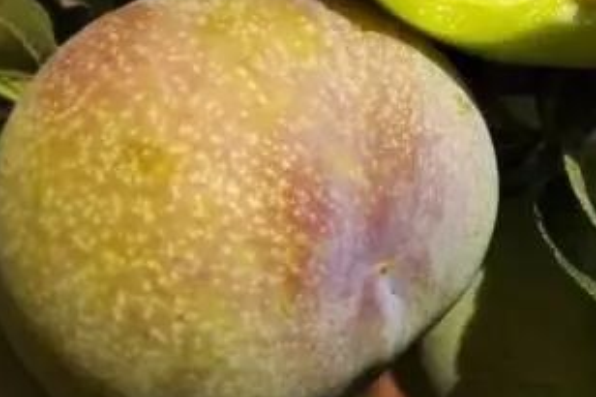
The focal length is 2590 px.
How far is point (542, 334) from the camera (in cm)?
27.3
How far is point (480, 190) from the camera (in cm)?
25.5
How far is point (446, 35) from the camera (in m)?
0.253
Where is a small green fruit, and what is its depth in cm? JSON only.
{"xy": [233, 212], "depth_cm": 23.6}
